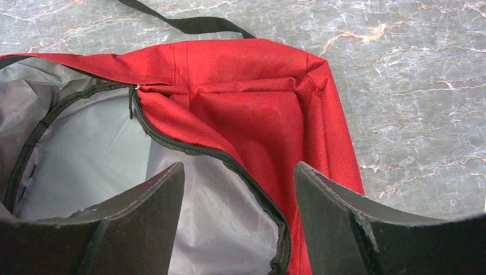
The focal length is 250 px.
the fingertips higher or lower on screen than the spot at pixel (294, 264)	higher
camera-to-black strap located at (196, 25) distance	34.0 centimetres
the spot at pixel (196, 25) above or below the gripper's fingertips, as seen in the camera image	above
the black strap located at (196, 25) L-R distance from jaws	6.0 centimetres to the left
